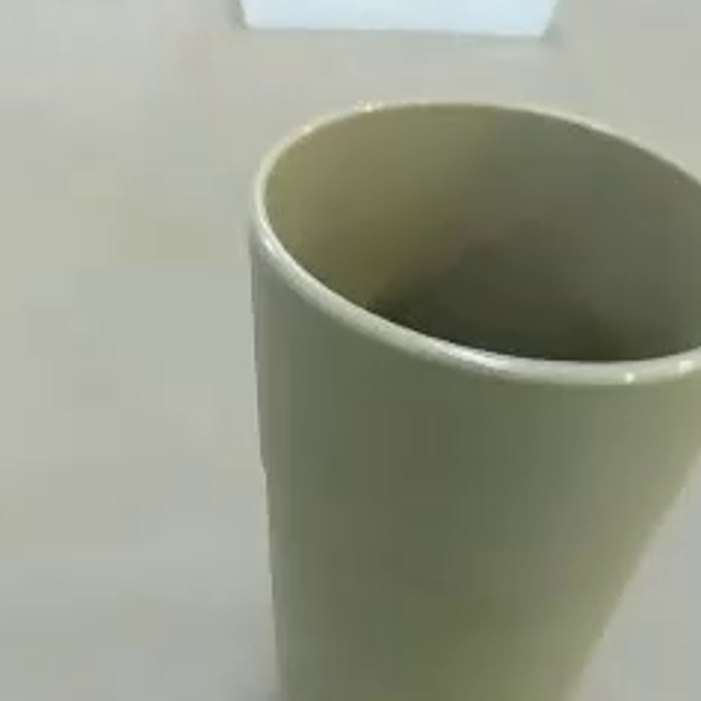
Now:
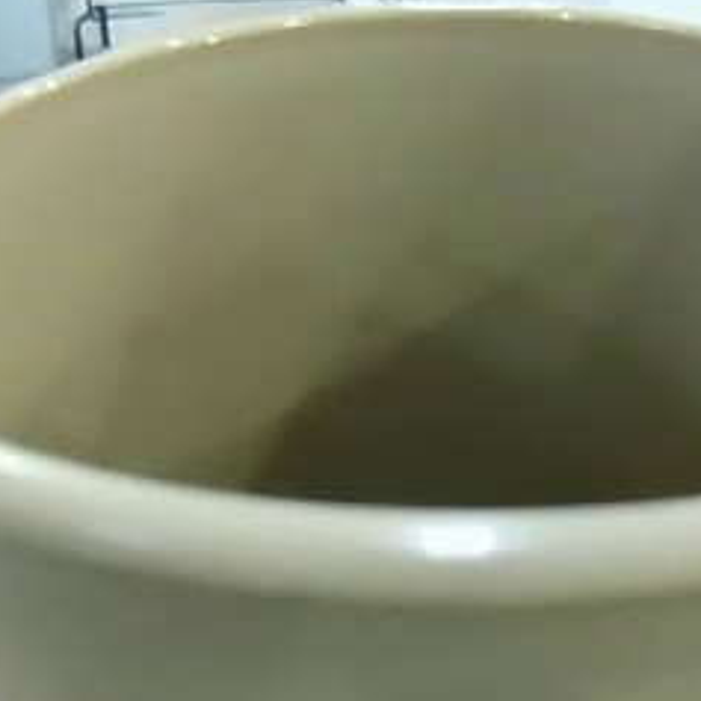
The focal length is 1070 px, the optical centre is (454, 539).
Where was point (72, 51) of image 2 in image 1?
out of view
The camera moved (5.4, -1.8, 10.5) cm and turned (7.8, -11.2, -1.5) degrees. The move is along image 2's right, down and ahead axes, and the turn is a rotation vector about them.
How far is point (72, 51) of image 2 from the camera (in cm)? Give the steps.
Match in image 1: out of view, so can't triangulate
Estimated depth ≈ 357.0 cm
